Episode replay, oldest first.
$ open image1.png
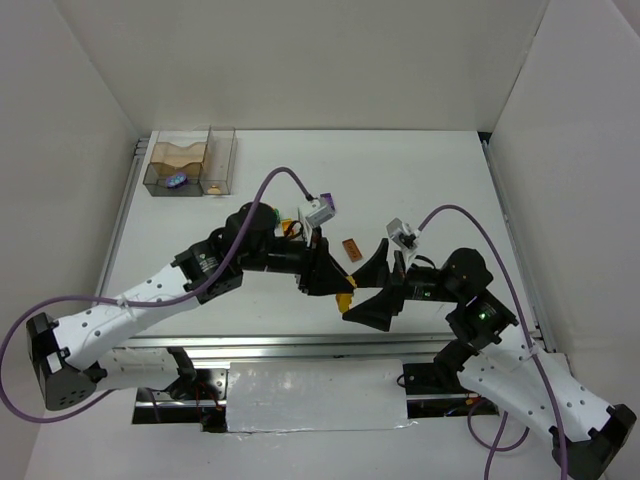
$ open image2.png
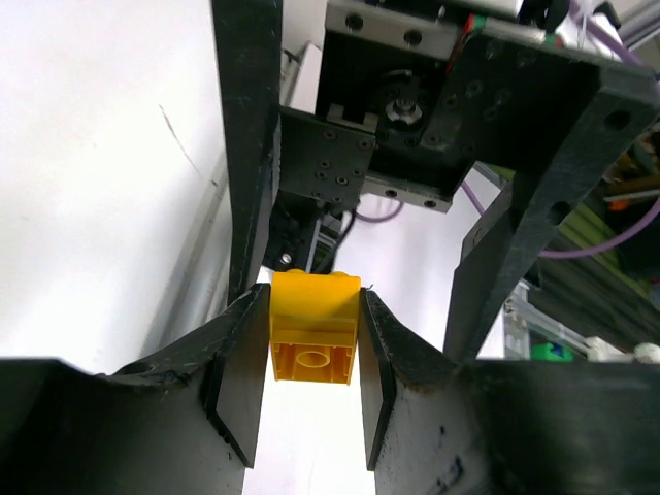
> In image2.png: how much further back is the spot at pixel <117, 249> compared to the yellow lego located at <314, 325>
25.2 cm.
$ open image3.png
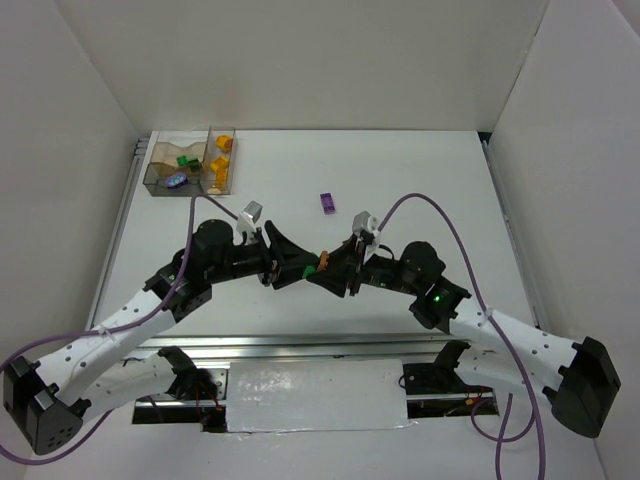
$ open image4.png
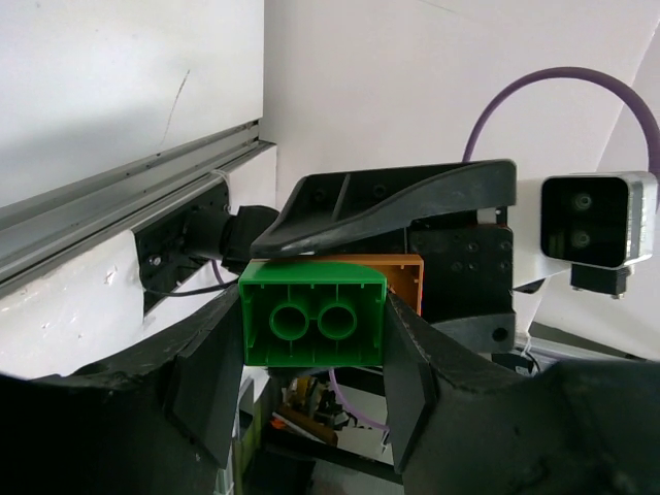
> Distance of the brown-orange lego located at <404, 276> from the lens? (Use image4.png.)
15.5 cm.
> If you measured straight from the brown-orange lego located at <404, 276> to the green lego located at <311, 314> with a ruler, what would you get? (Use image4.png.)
4.4 cm.
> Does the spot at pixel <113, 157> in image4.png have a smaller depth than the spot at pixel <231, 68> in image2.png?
No.
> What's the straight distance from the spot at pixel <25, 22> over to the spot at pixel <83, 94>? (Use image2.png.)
8.6 cm.
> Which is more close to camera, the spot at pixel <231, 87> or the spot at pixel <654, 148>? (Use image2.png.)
The spot at pixel <231, 87>.
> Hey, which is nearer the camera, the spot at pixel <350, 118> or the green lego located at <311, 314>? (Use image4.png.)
The green lego located at <311, 314>.
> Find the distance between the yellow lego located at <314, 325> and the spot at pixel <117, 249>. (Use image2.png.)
32.5 cm.
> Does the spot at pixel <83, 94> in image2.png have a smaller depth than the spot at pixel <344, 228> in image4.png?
No.
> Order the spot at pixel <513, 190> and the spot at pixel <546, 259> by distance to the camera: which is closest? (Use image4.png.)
The spot at pixel <513, 190>.
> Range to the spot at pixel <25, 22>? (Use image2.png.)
41.0 cm.
